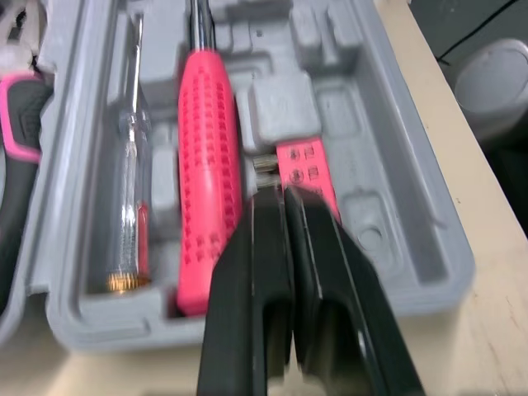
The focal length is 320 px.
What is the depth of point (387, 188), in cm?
11.7
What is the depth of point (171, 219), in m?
0.112
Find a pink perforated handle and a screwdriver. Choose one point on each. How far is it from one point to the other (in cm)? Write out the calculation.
Pink perforated handle: pixel (209, 171), depth ≈ 10.5 cm
Screwdriver: pixel (129, 274), depth ≈ 9.7 cm
Difference across the image ≈ 3.9 cm
Depth difference = 10.5 - 9.7 = 0.8 cm
Distance = √(difference across the image² + depth difference²) = √(3.9² + 0.8²) = 4.0 cm
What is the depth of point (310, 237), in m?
0.066
